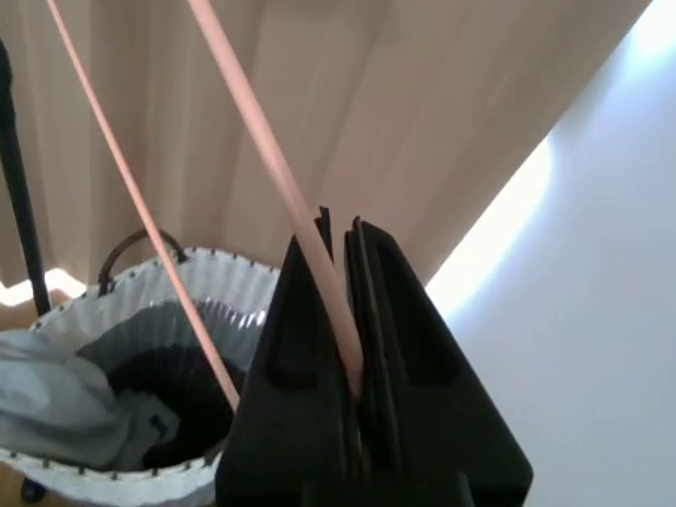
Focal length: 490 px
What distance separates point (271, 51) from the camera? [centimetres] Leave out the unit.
74.9
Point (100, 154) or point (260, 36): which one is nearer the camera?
point (260, 36)
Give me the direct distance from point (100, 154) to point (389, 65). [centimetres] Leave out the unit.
53.5
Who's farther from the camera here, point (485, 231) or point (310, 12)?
point (485, 231)
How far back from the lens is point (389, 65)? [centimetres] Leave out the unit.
73.4
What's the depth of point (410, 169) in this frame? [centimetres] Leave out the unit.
87.2
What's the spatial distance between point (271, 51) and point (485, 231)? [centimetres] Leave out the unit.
46.8
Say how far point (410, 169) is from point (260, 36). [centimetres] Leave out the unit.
33.3
